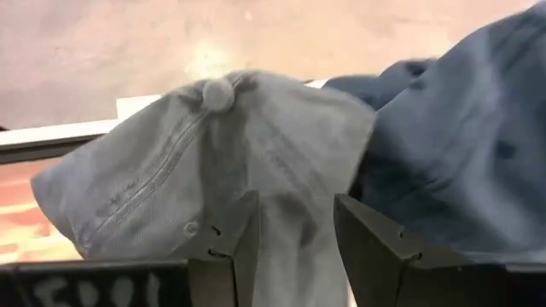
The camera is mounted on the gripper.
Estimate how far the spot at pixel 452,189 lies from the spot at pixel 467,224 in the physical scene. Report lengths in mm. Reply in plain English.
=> Around 22 mm.
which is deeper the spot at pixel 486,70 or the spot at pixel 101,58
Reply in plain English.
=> My answer is the spot at pixel 101,58.
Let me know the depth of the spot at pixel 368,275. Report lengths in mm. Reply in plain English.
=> Approximately 76 mm.
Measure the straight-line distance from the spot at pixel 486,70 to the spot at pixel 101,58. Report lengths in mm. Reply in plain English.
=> Approximately 1353 mm.
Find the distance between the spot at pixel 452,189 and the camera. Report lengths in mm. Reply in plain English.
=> Approximately 157 mm.
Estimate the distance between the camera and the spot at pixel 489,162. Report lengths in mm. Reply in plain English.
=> Close to 159 mm.
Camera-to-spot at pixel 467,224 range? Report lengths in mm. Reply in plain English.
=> It's roughly 156 mm from the lens.
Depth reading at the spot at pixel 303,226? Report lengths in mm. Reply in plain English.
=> Its depth is about 155 mm.
